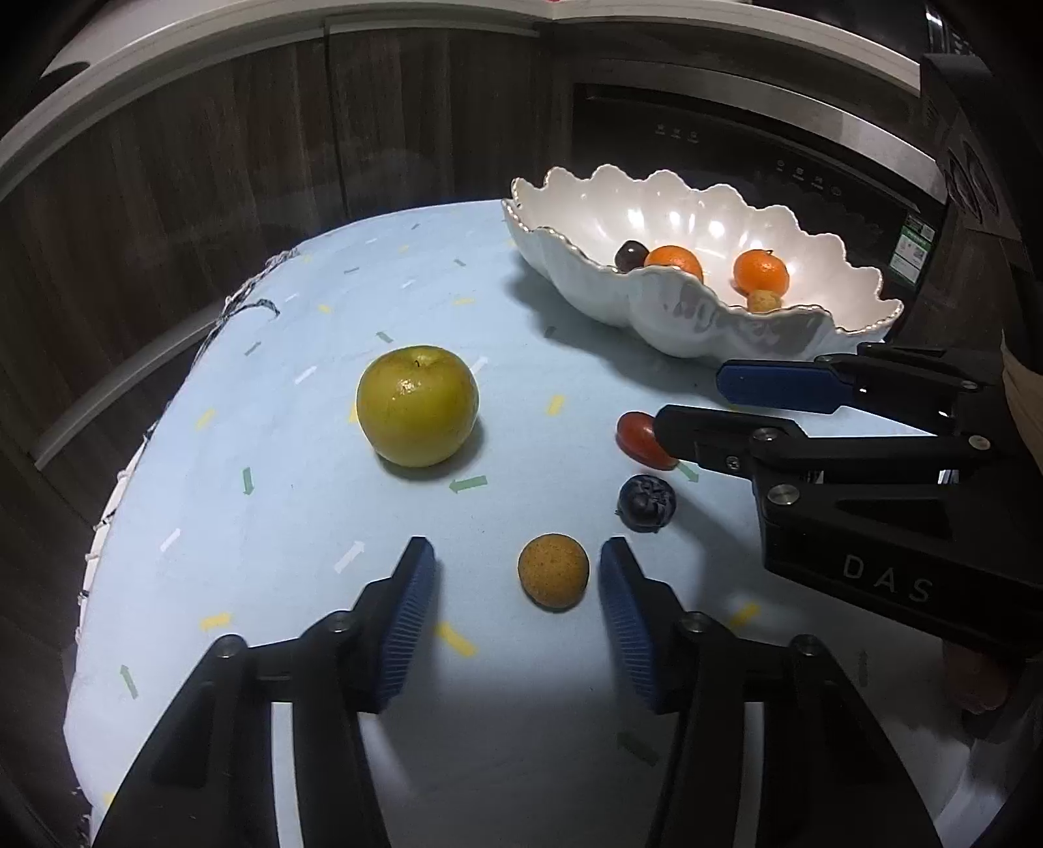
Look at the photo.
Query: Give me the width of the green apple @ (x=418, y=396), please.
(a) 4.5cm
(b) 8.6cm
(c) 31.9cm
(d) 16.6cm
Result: a
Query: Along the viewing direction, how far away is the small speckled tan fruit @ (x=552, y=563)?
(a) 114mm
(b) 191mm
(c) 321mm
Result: a
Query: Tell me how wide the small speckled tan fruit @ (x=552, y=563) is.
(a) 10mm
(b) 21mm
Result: b
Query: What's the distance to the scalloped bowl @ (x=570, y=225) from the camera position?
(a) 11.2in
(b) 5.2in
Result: a
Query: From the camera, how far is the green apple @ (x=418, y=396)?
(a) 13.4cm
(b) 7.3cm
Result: a
